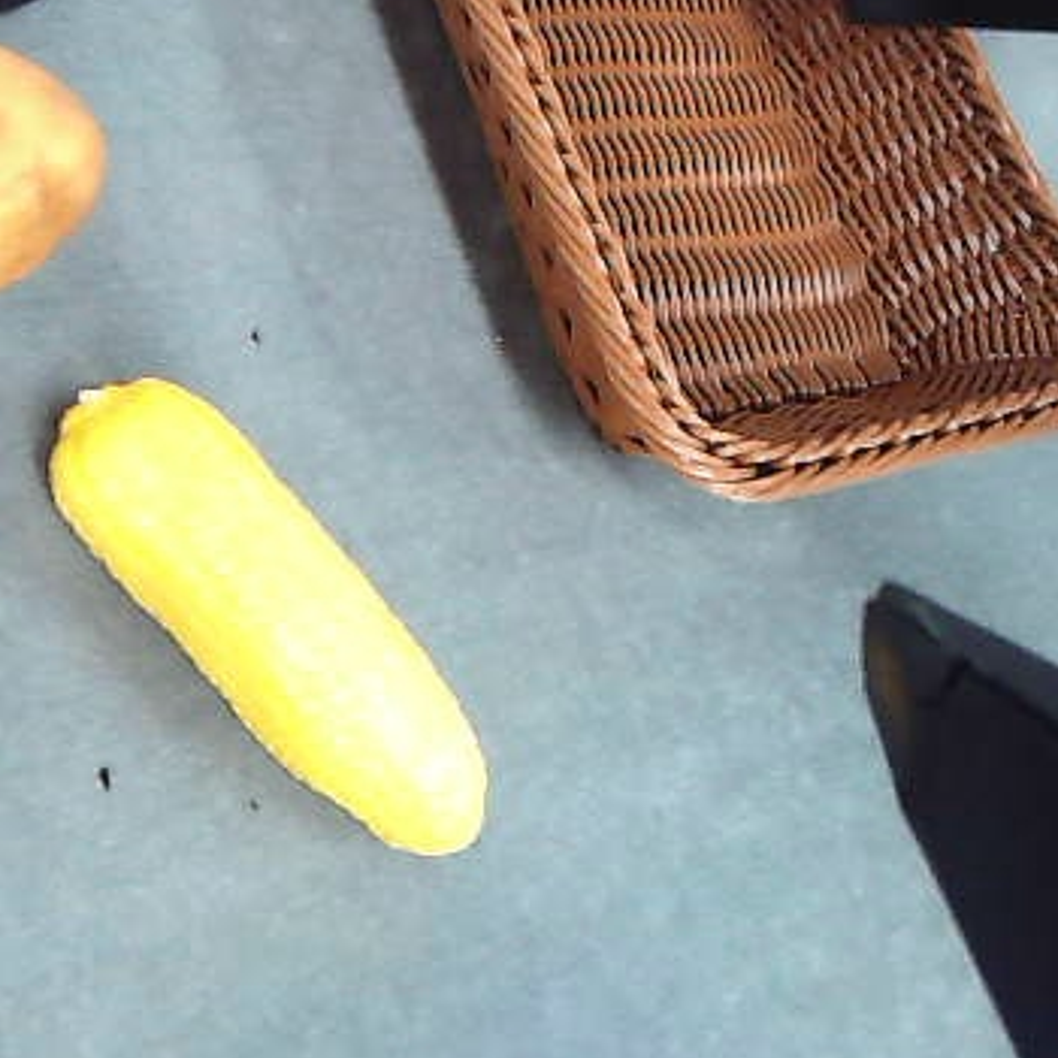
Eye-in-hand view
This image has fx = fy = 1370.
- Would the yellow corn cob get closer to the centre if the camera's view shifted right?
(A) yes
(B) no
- B
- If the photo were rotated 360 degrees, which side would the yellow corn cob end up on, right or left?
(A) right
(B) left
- B
